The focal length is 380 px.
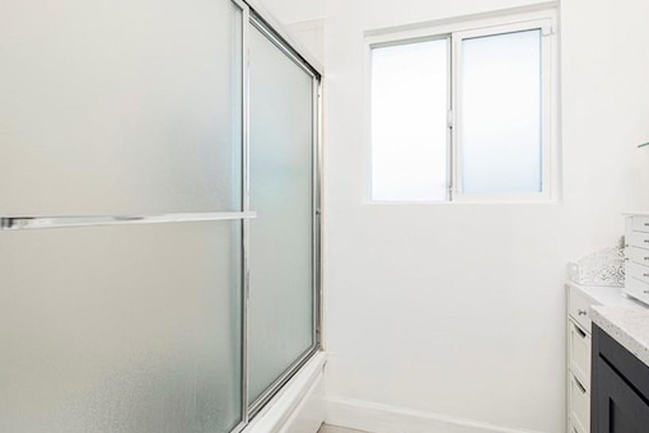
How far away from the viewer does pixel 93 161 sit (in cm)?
80

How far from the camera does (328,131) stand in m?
2.14

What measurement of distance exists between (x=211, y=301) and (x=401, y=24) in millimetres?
1678

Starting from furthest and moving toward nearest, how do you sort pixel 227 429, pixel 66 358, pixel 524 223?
pixel 524 223, pixel 227 429, pixel 66 358

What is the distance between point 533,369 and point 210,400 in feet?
4.87

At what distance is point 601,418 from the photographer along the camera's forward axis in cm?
105

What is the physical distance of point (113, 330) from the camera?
2.82 feet

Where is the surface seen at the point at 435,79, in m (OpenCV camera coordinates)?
(0.61, -0.75, 2.08)

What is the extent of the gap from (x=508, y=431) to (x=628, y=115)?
1.54 metres

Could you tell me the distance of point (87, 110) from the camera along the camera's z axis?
784mm

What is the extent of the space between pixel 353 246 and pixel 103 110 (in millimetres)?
1499

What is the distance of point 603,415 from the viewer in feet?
3.38

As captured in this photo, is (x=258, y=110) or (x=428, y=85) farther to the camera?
(x=428, y=85)

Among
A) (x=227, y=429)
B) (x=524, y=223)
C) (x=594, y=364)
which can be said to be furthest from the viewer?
(x=524, y=223)

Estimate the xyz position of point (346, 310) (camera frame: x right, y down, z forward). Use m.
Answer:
(0.12, 0.51, 2.14)

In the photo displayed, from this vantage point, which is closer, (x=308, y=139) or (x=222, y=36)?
(x=222, y=36)

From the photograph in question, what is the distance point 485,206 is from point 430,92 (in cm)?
69

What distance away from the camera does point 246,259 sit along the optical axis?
4.61ft

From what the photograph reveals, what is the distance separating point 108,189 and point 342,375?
5.63 feet

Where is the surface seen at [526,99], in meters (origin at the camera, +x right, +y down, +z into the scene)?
(1.01, -0.58, 1.92)

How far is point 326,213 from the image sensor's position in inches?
85.1

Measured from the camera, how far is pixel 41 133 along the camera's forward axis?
0.70 meters

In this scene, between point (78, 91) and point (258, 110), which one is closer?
point (78, 91)
